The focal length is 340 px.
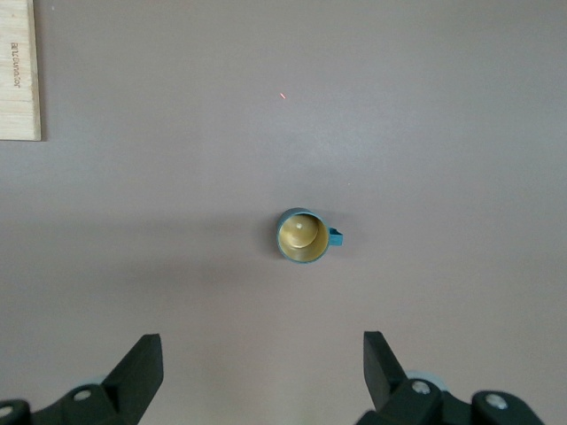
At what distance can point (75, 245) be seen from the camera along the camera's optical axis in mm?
612

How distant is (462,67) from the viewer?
596mm

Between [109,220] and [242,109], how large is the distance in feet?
1.012

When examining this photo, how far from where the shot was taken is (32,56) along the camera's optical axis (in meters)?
0.560

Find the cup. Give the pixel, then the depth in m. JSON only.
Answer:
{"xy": [303, 235], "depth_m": 0.621}

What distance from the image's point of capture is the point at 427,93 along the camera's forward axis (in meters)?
0.600

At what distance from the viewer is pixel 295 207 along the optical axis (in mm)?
617

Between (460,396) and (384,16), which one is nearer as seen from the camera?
(384,16)

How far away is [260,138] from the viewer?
1.970 ft

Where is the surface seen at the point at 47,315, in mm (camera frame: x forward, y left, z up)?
(625, 438, -187)

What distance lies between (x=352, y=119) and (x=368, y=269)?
0.899 ft

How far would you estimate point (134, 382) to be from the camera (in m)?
0.122

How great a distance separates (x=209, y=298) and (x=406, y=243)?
0.377 meters

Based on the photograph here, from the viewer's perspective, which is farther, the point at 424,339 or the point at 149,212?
the point at 424,339

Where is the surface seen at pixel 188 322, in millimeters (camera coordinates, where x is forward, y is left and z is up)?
(635, 181, -202)

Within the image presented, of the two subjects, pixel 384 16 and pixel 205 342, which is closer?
pixel 384 16

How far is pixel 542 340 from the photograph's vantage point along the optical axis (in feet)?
2.169

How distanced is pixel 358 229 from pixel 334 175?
0.354ft
